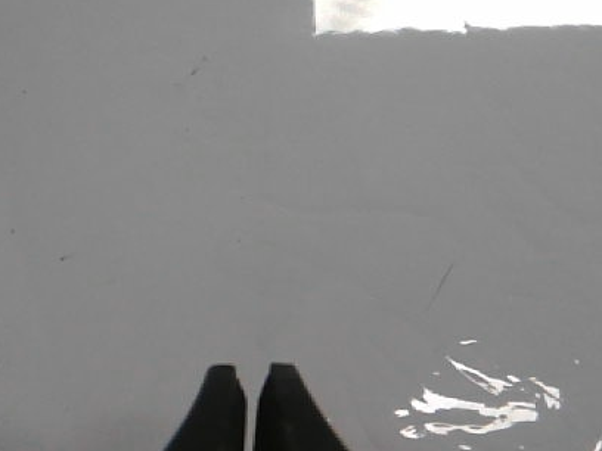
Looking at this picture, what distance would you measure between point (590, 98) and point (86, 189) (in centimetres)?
16.3

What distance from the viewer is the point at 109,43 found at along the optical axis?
0.238 meters

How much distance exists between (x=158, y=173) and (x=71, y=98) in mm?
39

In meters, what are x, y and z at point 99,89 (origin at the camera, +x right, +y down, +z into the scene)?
(-0.065, -0.044, 0.232)

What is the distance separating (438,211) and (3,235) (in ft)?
0.436

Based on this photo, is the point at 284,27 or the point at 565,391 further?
the point at 284,27

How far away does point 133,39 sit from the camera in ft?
0.783

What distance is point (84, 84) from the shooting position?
0.233 meters

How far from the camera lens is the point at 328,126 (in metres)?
0.234

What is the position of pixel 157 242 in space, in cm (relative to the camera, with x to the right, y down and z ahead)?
(-4.4, 0.5, 21.8)

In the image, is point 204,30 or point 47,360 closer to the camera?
point 47,360

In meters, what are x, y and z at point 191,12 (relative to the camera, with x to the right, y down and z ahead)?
(-0.037, -0.072, 0.243)

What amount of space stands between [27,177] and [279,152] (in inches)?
3.12

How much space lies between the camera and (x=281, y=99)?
0.236m

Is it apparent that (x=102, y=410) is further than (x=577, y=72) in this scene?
No

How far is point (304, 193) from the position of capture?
0.226 m

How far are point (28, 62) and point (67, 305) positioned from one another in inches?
3.27

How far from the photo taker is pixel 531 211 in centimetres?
22.9

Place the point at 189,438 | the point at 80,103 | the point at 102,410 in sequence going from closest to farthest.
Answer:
the point at 189,438
the point at 102,410
the point at 80,103

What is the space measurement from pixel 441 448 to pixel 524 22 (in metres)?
0.141

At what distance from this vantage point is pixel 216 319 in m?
0.213

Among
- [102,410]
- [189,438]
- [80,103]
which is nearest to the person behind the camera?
[189,438]

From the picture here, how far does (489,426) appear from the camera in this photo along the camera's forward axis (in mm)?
208
